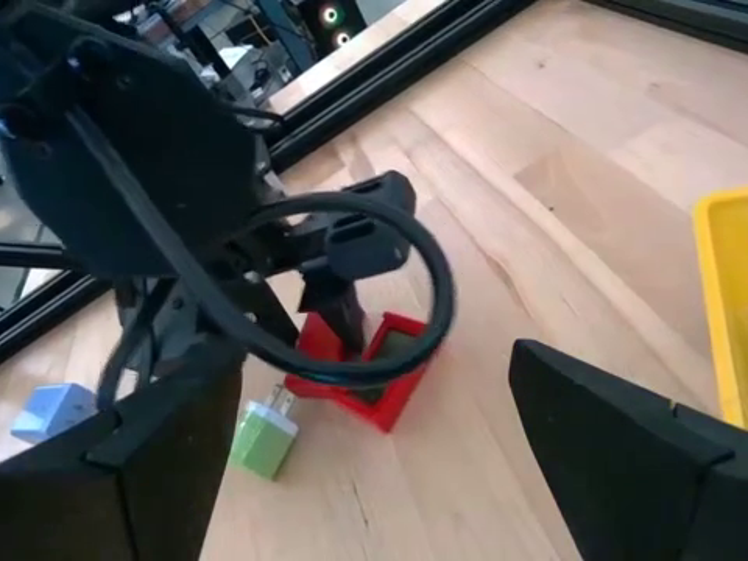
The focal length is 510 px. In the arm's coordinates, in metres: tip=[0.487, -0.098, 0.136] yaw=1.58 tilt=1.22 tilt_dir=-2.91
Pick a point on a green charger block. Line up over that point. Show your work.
Green charger block: pixel (265, 430)
Where the gripper would land: (553, 557)
Offset right in the image ≈ -0.125 m
Offset up in the image ≈ 0.074 m
Image right, in the arm's axes = (cos(yaw), sin(yaw)) = (cos(1.58), sin(1.58)) = (-0.009, 1.000)
Image up, in the arm's axes = (-sin(yaw), cos(yaw)) = (-1.000, -0.009)
Move = offset right × image right + offset up × image up = -0.125 × (-0.009, 1.000) + 0.074 × (-1.000, -0.009) = (-0.073, -0.126) m
Target = tip + move = (0.487, -0.098) + (-0.073, -0.126) = (0.414, -0.224) m
Distance to move = √((-0.073)² + (-0.126)²) = 0.146 m
Lined up before moving (within 0.02 m)? 0.146 ≥ 0.02, so no
